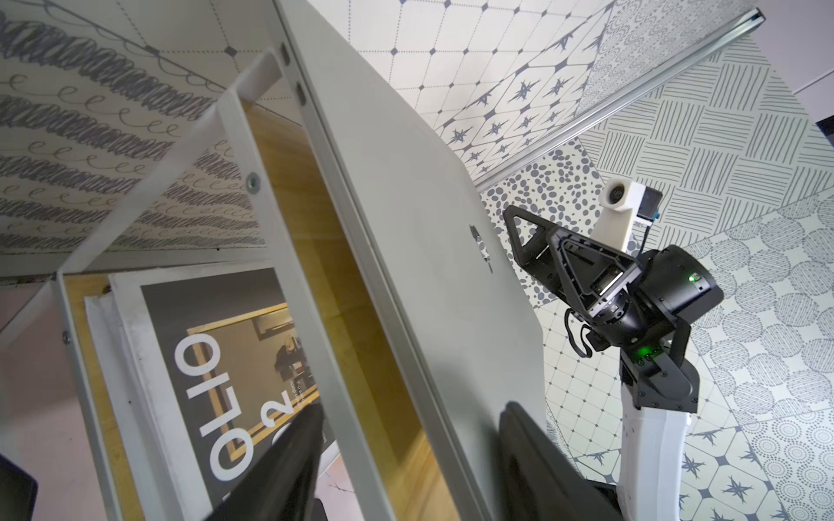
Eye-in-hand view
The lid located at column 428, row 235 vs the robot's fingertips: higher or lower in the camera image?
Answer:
higher
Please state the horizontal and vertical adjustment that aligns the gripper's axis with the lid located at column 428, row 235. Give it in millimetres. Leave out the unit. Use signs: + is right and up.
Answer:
7, 37
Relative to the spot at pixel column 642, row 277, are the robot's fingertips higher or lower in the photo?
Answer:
lower
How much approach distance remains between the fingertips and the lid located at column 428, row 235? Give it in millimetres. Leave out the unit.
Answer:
55
